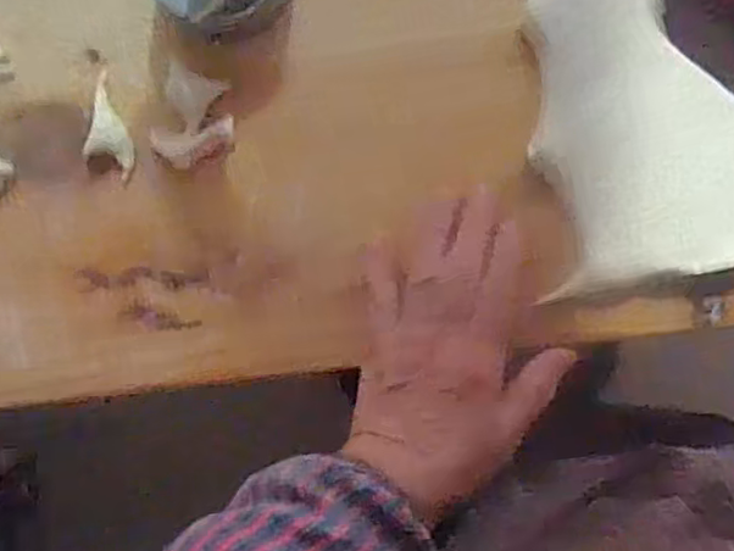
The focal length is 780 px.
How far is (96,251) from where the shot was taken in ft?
1.494

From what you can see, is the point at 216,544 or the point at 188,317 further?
the point at 188,317

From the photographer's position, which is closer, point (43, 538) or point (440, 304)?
point (440, 304)

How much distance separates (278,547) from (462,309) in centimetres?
15.2

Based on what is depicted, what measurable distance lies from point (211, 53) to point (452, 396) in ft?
0.764

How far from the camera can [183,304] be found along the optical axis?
0.454 metres

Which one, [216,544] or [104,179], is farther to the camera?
[104,179]

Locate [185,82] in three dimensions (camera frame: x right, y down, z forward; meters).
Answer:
(-0.103, -0.110, 0.447)

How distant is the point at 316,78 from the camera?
0.447m

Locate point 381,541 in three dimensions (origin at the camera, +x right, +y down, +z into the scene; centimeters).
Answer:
(0.6, 12.1, 35.4)

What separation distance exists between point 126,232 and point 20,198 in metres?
0.066

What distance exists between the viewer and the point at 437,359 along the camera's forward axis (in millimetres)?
410

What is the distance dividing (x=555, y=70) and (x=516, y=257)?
103 mm

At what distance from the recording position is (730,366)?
1.900 ft

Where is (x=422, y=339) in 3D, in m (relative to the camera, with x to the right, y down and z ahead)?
(0.029, 0.034, 0.416)

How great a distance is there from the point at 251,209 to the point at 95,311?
10.9cm

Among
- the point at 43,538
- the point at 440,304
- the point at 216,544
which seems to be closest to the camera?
the point at 216,544

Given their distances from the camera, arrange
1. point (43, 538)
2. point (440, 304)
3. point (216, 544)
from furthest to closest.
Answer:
point (43, 538), point (440, 304), point (216, 544)

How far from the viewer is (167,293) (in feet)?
1.489

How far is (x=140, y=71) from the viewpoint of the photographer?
0.449m

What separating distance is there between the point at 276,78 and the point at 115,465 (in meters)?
0.442

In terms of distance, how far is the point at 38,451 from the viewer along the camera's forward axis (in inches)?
25.34

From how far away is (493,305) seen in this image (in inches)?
16.44
